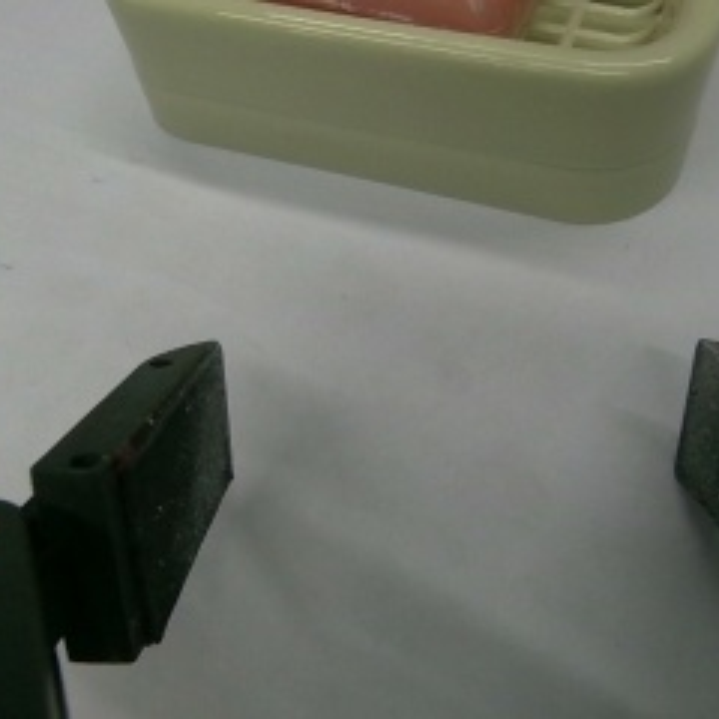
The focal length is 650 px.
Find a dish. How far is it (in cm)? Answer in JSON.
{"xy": [426, 121], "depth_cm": 12.0}
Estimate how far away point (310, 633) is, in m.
0.097
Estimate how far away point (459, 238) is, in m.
0.129
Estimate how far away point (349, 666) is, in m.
0.095
